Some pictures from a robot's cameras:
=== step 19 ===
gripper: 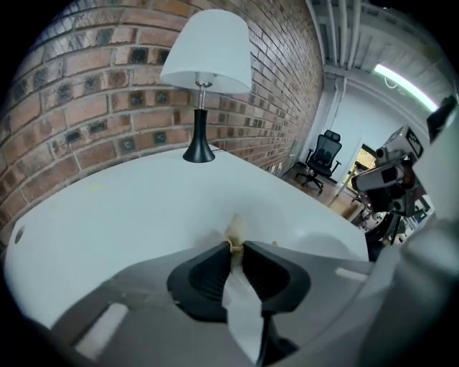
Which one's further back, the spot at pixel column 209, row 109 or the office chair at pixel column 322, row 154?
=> The office chair at pixel column 322, row 154
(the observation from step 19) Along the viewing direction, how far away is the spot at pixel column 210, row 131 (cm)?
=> 41.3 cm
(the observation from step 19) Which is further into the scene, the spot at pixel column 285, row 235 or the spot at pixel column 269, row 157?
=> The spot at pixel column 269, row 157
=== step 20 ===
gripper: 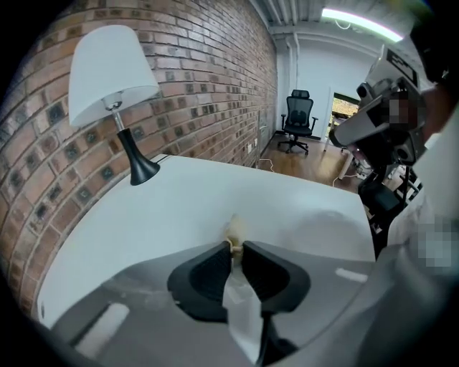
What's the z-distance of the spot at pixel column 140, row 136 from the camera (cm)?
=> 28.8 cm
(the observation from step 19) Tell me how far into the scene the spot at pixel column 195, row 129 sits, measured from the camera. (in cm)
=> 26.3 cm
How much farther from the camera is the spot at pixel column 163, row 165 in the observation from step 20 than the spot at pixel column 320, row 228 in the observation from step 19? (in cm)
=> 12.0 cm
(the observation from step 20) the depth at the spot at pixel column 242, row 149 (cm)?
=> 104.1 cm
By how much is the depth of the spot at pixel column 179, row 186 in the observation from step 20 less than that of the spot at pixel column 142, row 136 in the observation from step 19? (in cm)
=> 3.5 cm
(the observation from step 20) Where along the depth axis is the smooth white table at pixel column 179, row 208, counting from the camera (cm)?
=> 16.4 cm
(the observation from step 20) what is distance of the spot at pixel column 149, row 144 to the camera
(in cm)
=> 32.6 cm
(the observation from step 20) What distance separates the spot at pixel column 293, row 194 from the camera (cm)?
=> 16.3 cm
